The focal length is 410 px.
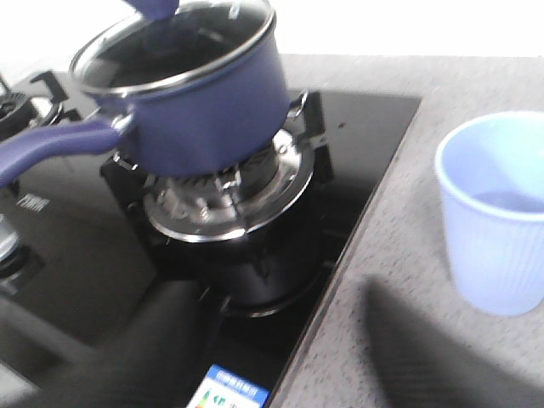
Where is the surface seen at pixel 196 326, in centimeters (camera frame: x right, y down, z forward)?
(-5.8, 9.7, 30.9)

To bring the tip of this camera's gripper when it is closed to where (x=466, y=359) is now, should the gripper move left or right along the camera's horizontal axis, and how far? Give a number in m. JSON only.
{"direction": "right", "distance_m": 0.034}

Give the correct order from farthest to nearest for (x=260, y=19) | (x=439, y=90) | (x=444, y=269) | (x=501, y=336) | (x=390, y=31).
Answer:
1. (x=390, y=31)
2. (x=439, y=90)
3. (x=260, y=19)
4. (x=444, y=269)
5. (x=501, y=336)

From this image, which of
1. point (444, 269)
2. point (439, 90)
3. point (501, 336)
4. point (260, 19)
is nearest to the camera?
point (501, 336)

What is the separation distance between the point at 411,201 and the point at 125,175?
0.275m

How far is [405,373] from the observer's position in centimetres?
7.9

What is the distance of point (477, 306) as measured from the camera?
0.896 ft

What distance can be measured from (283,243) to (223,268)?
54mm

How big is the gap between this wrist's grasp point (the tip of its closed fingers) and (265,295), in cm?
20.3

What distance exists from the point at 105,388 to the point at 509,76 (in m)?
0.505

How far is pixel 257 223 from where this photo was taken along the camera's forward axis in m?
0.363

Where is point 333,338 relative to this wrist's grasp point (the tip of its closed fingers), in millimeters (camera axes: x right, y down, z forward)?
(39, 65, 165)

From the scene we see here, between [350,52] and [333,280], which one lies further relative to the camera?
[350,52]

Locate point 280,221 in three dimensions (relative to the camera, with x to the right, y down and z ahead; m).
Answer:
(0.005, 0.023, 0.367)

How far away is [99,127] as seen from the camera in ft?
0.945

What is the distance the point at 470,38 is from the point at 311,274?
0.371 metres

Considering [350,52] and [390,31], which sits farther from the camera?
[350,52]

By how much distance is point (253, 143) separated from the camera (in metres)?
0.335

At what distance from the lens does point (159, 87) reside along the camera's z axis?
0.281 m

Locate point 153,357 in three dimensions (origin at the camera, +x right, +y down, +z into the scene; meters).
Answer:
(-0.023, 0.031, 0.080)

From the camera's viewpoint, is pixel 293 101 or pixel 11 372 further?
pixel 293 101

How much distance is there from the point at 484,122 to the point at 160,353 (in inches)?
9.04

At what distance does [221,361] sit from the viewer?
283 millimetres

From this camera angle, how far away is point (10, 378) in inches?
12.46

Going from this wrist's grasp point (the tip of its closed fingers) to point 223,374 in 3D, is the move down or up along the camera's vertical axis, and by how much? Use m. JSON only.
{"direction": "down", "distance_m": 0.086}

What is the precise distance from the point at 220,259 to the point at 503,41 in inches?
16.24

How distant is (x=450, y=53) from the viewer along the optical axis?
52.6 centimetres
